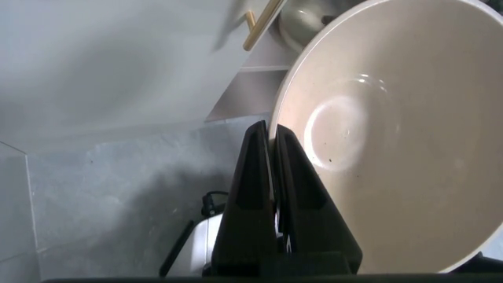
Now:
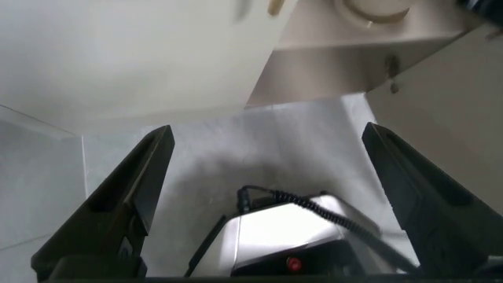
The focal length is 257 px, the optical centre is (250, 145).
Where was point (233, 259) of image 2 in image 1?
[204, 259]
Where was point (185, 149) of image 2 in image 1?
[143, 164]
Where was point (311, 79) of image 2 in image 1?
[259, 95]
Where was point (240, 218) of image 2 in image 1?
[208, 221]
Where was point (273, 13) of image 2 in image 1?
[247, 49]
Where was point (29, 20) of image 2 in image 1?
[38, 44]
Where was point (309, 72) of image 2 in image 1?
[257, 89]
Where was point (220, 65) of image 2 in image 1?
[191, 84]
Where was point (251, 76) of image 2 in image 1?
[215, 93]
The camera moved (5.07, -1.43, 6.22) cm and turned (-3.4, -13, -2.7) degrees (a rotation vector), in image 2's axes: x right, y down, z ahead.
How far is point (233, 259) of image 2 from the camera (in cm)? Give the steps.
Match in image 1: (204, 259)
Lens distortion: small
With the camera's turn undone = (204, 259) rotated by (3.4, 13, 2.7) degrees = (258, 239)
Disparity in x = 258 - 233 = 25 px
Pixels from centre = 258 - 250 = 8 px
Depth = (focal length × move right - pixels from centre × move ahead) / disparity = (257 × 5.07 - 8 × 6.22) / 25 = (1302.99 - 49.76) / 25 = 1253.23 / 25 = 50.1 cm
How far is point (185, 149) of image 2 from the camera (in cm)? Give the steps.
Match in image 1: (143, 164)
Lens distortion: small
With the camera's turn undone = (143, 164) rotated by (3.4, 13, 2.7) degrees = (206, 145)
Disparity in x = 206 - 185 = 21 px
Pixels from centre = 206 - 250 = -44 px
Depth = (focal length × move right - pixels from centre × move ahead) / disparity = (257 × 5.07 - (-44) × 6.22) / 21 = (1302.99 - (-273.68)) / 21 = 1576.67 / 21 = 75.1 cm
